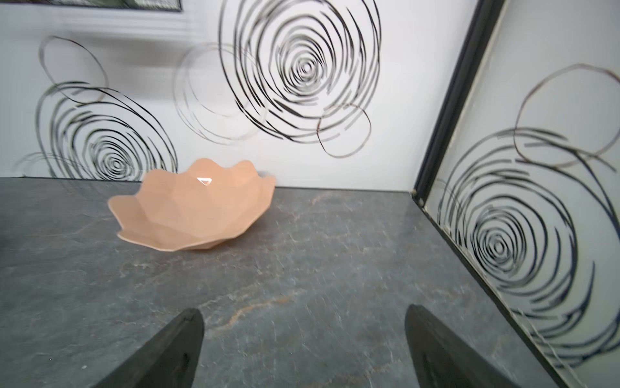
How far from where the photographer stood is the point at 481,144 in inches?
15.80

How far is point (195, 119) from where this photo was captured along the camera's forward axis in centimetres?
49.3

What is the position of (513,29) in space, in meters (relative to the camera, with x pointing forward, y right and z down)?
(0.350, 0.340, -0.246)

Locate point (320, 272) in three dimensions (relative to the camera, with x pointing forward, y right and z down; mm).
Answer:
(322, 26, 111)

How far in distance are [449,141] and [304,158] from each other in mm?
323

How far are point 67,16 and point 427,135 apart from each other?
0.758m

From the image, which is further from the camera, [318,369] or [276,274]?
[276,274]

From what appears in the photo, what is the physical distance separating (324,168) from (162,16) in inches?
16.75

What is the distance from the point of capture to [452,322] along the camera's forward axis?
0.268 metres

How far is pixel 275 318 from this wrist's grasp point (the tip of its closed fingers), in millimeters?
194

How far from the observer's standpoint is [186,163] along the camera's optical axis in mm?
539

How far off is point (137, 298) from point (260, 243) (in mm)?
172

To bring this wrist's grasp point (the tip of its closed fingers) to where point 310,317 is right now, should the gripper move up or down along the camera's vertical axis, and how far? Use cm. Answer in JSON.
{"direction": "down", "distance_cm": 9.3}

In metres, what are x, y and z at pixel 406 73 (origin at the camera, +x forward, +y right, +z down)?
(0.444, 0.211, -0.227)

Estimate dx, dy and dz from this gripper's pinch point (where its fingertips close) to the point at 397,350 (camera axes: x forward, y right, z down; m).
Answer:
(0.146, 0.107, 0.114)

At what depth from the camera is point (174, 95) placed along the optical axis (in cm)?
47.0

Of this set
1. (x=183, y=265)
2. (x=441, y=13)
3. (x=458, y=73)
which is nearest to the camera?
(x=183, y=265)

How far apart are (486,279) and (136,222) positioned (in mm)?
582

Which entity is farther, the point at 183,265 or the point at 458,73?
the point at 458,73

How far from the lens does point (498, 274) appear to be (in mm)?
354

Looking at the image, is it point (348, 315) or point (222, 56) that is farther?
point (222, 56)

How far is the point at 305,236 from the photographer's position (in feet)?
1.261

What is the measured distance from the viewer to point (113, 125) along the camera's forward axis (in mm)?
500

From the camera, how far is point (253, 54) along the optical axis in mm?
433

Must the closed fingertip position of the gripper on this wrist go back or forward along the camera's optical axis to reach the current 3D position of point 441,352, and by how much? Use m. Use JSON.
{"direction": "back", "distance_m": 0.024}

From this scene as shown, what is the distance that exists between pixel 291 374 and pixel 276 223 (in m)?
0.229

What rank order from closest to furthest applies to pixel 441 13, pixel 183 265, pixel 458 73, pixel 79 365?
pixel 79 365 → pixel 183 265 → pixel 441 13 → pixel 458 73
